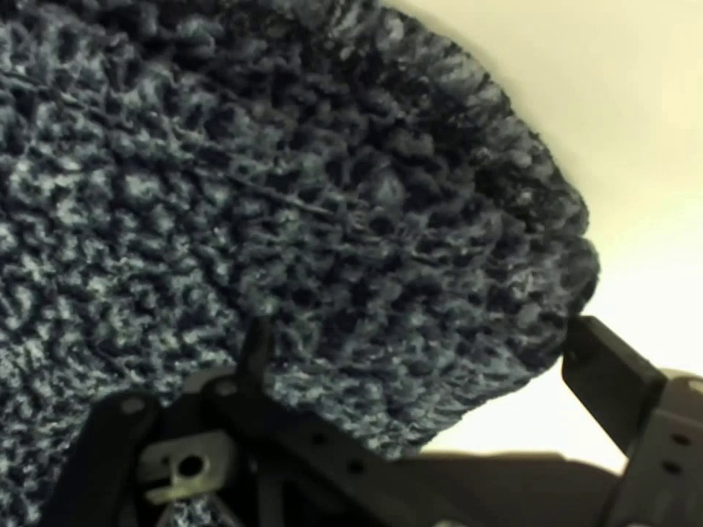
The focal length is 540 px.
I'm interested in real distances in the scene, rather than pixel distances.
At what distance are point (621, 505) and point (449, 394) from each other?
11.0 centimetres

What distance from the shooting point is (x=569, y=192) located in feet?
0.594

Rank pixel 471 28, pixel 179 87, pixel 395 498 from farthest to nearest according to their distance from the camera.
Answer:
pixel 471 28, pixel 179 87, pixel 395 498

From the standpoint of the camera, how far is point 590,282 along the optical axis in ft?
0.526

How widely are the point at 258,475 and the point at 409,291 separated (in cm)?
8.2

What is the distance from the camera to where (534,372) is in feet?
0.562

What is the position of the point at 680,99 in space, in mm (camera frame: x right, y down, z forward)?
(108, -54, 185)

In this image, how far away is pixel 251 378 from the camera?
0.122m

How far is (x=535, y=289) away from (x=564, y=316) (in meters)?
0.012

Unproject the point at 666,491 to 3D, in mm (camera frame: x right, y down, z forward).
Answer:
(46, 33, 82)

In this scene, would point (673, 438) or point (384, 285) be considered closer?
point (673, 438)

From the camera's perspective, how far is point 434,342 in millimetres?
168

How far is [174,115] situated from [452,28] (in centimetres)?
9.4

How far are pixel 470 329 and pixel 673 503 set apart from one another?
8.9 cm

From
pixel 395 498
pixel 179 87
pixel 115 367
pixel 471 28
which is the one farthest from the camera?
pixel 115 367

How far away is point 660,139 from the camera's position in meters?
0.190

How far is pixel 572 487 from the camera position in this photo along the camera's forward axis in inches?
3.59

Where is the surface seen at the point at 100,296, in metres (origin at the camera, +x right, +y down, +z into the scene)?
(-0.094, 0.013, 0.195)

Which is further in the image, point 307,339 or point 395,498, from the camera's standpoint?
point 307,339

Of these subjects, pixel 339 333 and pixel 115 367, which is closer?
pixel 339 333

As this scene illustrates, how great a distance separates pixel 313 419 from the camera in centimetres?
9.7

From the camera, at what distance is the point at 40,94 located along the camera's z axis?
0.547 feet

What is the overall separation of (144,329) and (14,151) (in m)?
0.075
